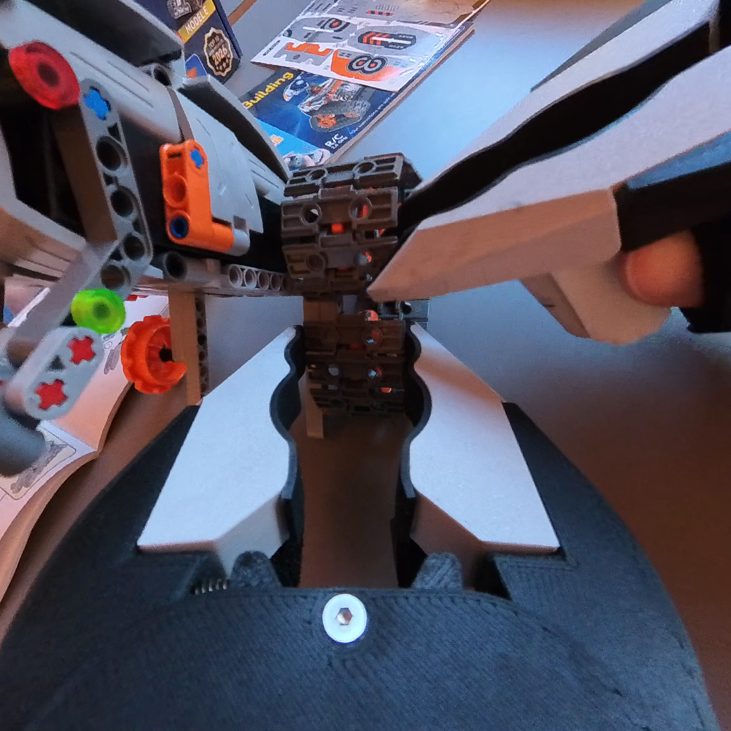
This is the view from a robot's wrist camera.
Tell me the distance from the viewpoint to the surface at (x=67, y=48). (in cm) 6.3
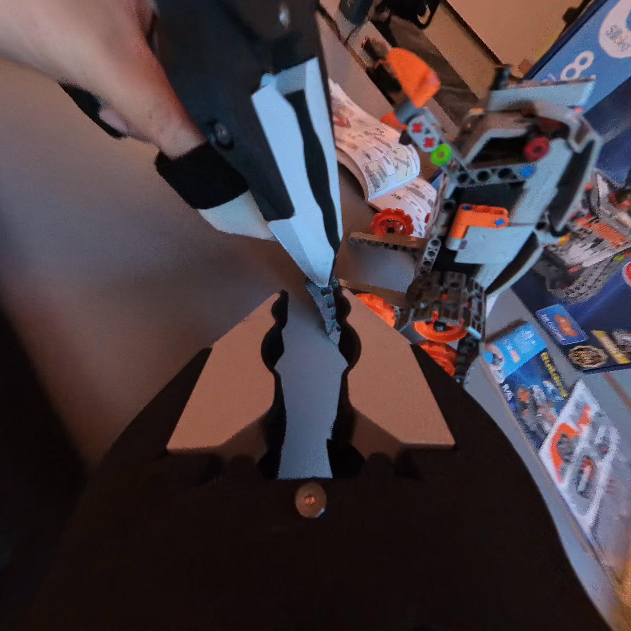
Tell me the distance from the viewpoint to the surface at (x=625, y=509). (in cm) 27.0
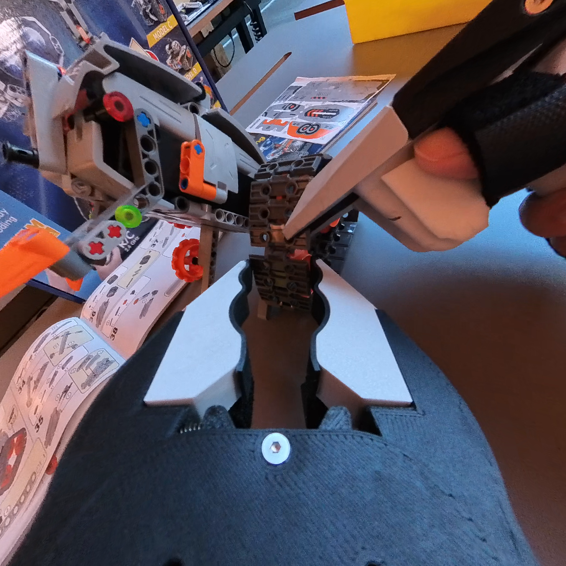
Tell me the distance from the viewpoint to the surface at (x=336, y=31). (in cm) 42.1
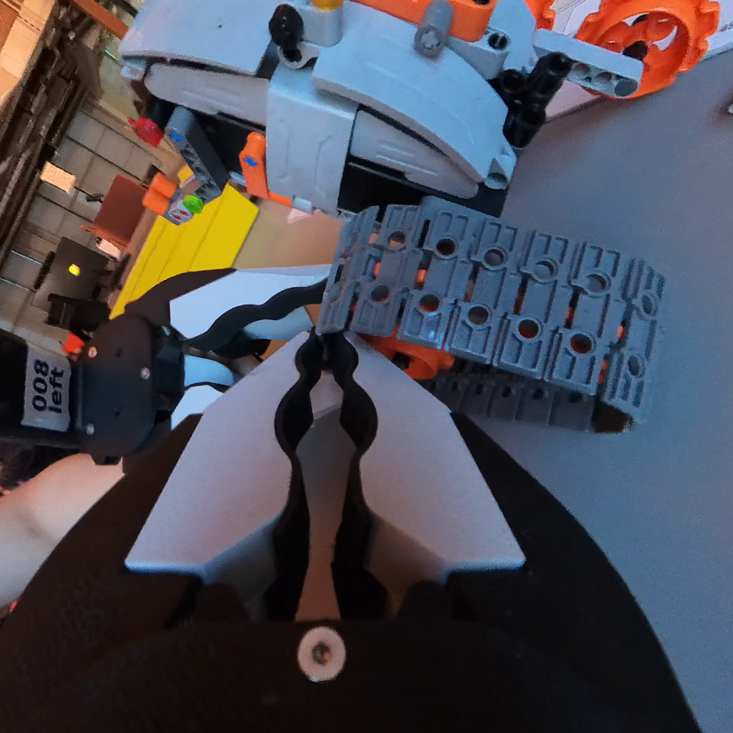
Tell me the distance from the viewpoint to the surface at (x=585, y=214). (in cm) 16.6
